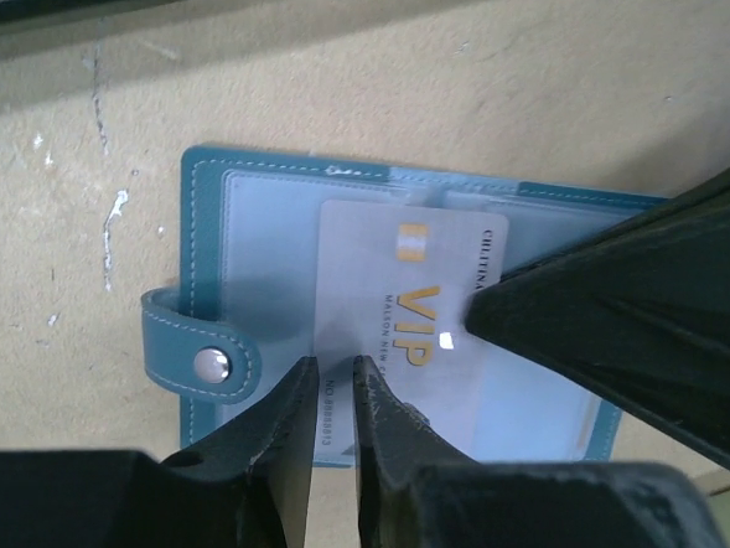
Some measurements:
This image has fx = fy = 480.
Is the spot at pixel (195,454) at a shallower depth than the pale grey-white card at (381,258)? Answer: Yes.
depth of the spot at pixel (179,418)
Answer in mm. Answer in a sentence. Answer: The spot at pixel (179,418) lies at roughly 157 millimetres from the camera.
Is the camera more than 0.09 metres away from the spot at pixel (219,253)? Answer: Yes.
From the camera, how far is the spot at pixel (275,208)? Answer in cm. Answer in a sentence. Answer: From where the picture was taken, the spot at pixel (275,208) is about 14.0 centimetres away.
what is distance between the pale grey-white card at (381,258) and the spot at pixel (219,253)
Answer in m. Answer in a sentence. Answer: In the real scene, the pale grey-white card at (381,258) and the spot at pixel (219,253) are separated by 0.048 metres, point to point.
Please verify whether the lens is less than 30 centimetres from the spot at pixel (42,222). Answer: Yes.
